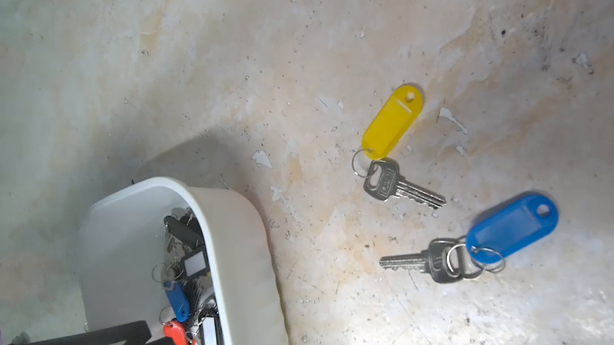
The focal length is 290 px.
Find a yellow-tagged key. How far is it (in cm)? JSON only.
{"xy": [398, 113], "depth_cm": 17.9}
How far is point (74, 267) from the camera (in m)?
0.38
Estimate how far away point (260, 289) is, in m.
0.20
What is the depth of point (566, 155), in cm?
14.7
